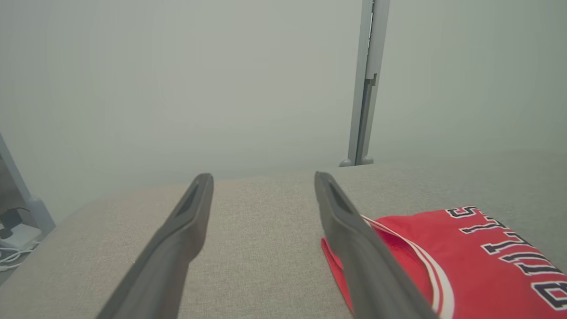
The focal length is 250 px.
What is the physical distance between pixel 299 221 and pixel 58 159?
0.717 meters

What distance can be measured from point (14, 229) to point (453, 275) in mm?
1411

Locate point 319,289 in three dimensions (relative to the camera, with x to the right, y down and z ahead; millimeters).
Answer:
(37, 134, 260)

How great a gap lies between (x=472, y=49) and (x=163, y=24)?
0.847 metres

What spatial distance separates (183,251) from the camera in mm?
70

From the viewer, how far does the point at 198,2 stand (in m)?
0.578

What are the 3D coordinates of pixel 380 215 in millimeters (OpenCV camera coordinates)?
(135, 78, 360)

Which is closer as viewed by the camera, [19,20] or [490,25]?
[19,20]

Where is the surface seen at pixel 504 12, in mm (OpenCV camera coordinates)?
(622, -413, 719)

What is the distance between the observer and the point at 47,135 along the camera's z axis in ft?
2.045

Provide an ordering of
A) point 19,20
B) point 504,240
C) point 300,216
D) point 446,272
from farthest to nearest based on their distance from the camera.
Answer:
point 19,20
point 300,216
point 504,240
point 446,272

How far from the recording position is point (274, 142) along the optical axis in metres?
0.761

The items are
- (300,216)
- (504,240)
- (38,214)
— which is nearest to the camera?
(504,240)

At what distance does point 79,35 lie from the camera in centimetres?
55.1

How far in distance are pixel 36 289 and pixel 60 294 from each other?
0.040 metres

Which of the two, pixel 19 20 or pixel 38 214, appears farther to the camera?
pixel 38 214

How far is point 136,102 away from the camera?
0.639 metres

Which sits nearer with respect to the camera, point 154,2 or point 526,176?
point 526,176

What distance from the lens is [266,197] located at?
1.373 feet

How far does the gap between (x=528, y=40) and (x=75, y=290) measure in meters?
1.203

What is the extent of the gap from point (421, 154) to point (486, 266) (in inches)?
27.75

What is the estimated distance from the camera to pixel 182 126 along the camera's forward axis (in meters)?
0.689

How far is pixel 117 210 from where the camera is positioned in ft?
1.359
